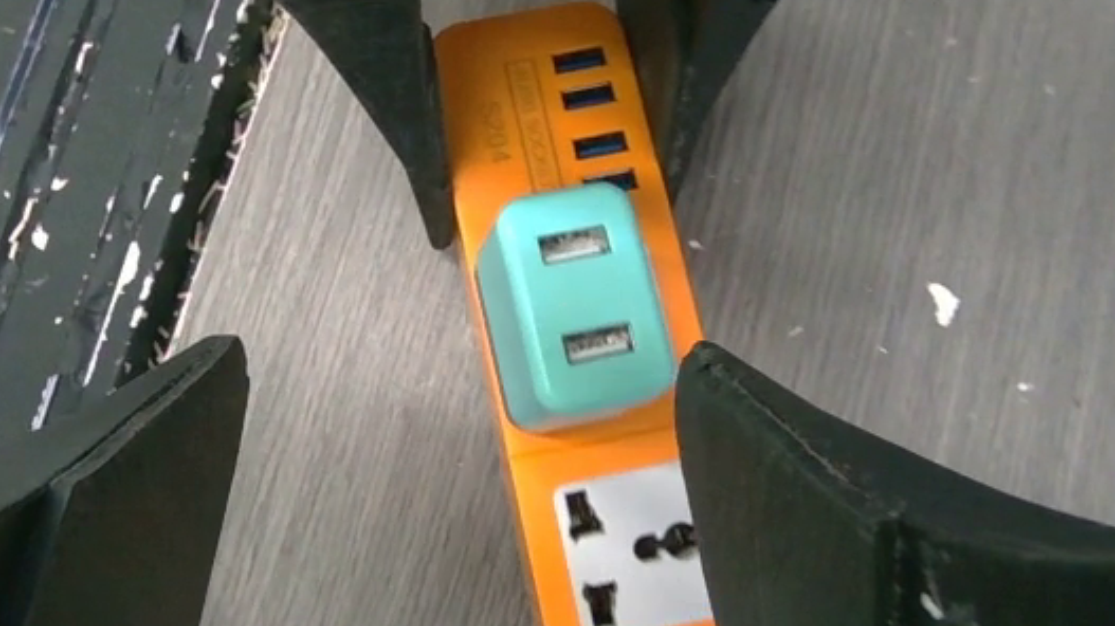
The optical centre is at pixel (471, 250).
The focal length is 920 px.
<question>how far is the teal plug from the camera along each axis (x forward, y right, z down)? give three numbers in cm.</question>
<answer>(16.3, 1.7, 0.6)</answer>
<question>What would the coordinates of the orange power strip be in the camera's reference frame (x forward, y right, z down), in cm?</question>
<answer>(21.3, 1.1, -3.2)</answer>
